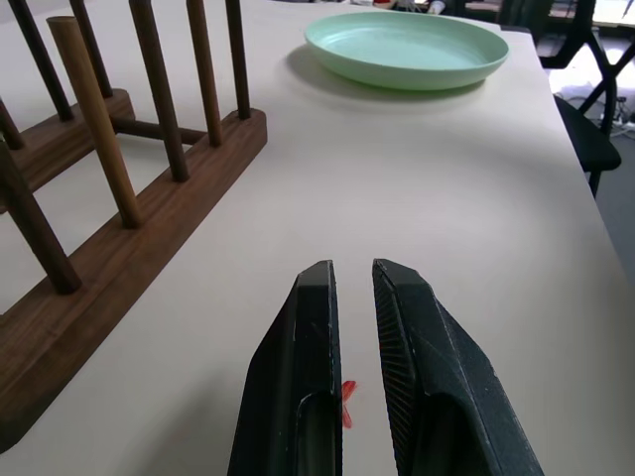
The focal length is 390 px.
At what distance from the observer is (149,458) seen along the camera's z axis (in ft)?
0.390

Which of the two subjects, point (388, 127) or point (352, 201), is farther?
point (388, 127)

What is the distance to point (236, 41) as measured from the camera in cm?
22.6

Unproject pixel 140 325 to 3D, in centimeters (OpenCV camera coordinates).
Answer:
(-7.1, 3.4, 15.5)

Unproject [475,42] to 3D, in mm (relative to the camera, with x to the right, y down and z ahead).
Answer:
(168, -212, 414)

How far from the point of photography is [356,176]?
24.0cm

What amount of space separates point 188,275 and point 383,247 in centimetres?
9.3

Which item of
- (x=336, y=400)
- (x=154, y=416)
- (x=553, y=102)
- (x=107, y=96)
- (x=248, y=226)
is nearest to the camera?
(x=336, y=400)

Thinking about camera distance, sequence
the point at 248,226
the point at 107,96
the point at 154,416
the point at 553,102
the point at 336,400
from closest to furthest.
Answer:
the point at 336,400
the point at 154,416
the point at 248,226
the point at 107,96
the point at 553,102

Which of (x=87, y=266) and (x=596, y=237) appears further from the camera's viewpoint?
(x=596, y=237)

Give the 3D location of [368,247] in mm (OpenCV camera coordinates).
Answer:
(25, 3, 193)

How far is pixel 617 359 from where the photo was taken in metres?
0.151

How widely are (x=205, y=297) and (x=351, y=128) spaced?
177 mm

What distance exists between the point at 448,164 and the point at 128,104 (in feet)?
0.745

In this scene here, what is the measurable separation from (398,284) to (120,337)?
4.71 inches

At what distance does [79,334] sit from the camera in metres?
0.138

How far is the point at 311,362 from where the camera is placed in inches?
2.53

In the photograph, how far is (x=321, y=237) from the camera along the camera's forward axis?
19.8cm

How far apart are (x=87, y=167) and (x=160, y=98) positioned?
100 mm

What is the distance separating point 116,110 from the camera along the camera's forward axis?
0.267 meters

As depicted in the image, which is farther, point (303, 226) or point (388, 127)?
point (388, 127)

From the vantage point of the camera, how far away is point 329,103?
32.0 centimetres

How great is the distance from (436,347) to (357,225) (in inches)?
5.56
